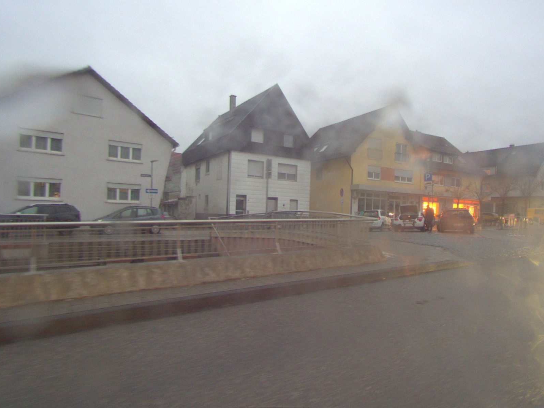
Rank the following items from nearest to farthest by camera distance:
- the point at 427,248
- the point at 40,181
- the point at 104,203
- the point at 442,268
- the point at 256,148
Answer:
1. the point at 442,268
2. the point at 427,248
3. the point at 40,181
4. the point at 104,203
5. the point at 256,148

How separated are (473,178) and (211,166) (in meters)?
35.0

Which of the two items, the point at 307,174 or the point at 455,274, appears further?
the point at 307,174

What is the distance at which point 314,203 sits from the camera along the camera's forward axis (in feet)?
128

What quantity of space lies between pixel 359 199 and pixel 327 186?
3.65m

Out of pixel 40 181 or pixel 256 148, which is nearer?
pixel 40 181

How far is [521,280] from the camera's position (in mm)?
6693

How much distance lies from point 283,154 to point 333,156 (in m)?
7.28

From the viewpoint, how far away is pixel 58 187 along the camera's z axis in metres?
21.1

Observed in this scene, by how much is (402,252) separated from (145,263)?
9.60 metres

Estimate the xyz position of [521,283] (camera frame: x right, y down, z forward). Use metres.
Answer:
(4.89, 1.49, 6.49)

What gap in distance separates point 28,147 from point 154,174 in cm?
751

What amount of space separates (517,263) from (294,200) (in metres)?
24.2

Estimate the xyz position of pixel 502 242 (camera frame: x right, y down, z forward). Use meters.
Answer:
(8.47, 1.38, 12.20)

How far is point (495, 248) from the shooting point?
10.9 m

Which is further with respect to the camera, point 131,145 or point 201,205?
point 201,205

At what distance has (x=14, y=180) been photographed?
780 inches

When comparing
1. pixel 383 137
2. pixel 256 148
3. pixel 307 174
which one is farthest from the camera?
pixel 383 137

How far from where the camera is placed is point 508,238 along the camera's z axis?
45.5ft

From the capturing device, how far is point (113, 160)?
2292 cm

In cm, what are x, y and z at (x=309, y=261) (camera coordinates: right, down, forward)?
(79, 114, 691)

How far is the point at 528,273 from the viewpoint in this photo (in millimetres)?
7376

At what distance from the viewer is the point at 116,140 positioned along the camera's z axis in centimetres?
2307
